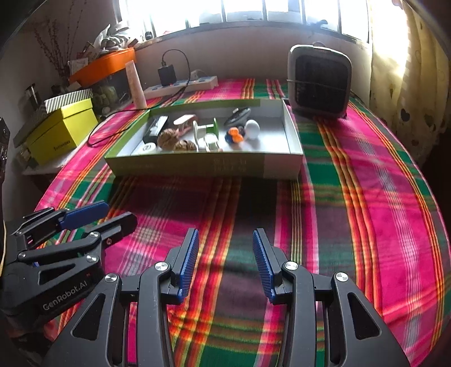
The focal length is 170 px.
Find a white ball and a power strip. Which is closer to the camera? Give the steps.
White ball: at (251, 128), depth: about 21.4 cm
Power strip: at (205, 83), depth: about 41.3 cm
Depths: 21.4 < 41.3
Answer: white ball
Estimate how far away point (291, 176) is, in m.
0.170
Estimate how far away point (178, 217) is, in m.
0.161
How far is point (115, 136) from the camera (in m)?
0.313
